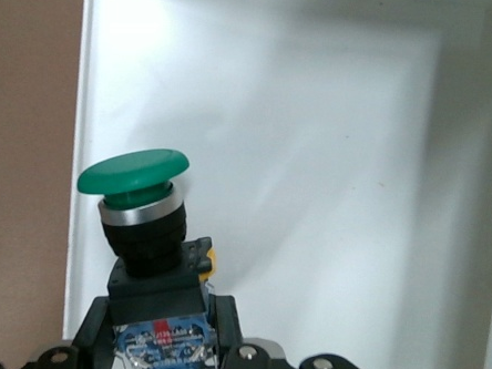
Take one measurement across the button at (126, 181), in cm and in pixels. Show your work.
Actual span ~ 3.7 cm
Endpoints: (83, 193), (188, 165)
Span in pixels = sqrt((188 - 83)**2 + (193 - 165)**2) = 109 px
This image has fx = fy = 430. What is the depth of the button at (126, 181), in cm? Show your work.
Depth = focal length * actual span / span in pixels = 430 * 3.7 / 109 = 14.6 cm
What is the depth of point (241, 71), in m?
0.23
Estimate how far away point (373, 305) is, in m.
0.23
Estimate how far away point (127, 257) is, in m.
0.15
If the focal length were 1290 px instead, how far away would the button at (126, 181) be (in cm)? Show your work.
Depth = focal length * actual span / span in pixels = 1290 * 3.7 / 109 = 43.8 cm
